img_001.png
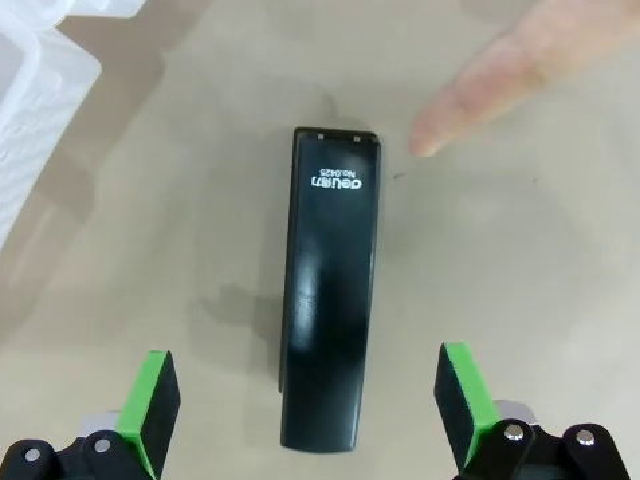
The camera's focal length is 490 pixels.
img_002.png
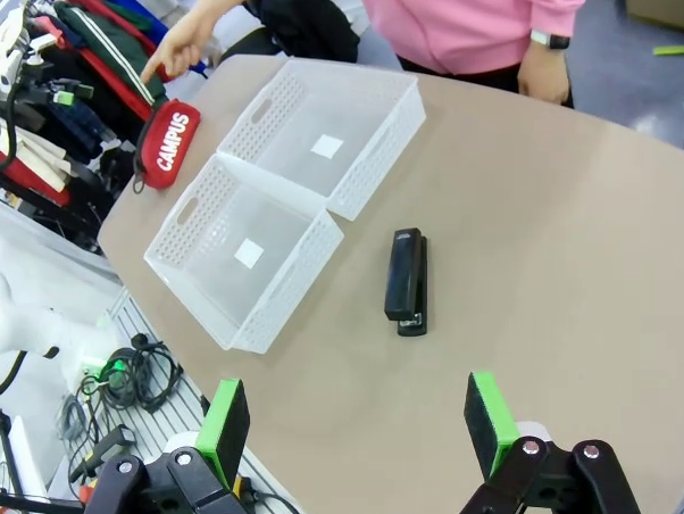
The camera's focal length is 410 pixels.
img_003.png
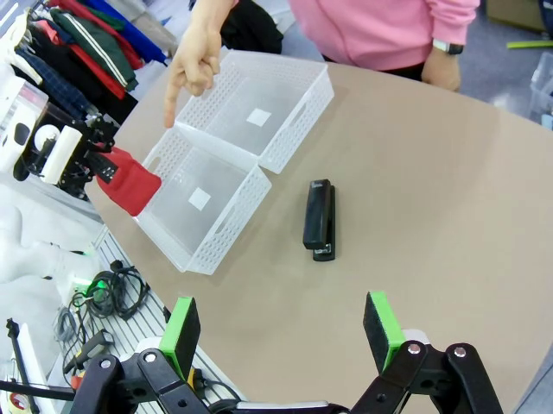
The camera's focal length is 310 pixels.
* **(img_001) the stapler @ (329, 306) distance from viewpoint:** 0.159 m
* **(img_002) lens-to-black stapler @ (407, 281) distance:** 0.421 m
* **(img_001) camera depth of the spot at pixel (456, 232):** 0.201 m
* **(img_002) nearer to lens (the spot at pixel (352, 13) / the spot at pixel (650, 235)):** The spot at pixel (650, 235)
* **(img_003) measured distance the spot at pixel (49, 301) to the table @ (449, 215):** 2.058 m
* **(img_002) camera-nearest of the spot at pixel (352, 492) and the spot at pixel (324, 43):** The spot at pixel (352, 492)
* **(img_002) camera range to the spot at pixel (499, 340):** 0.398 m
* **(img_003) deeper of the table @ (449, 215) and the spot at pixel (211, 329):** The spot at pixel (211, 329)
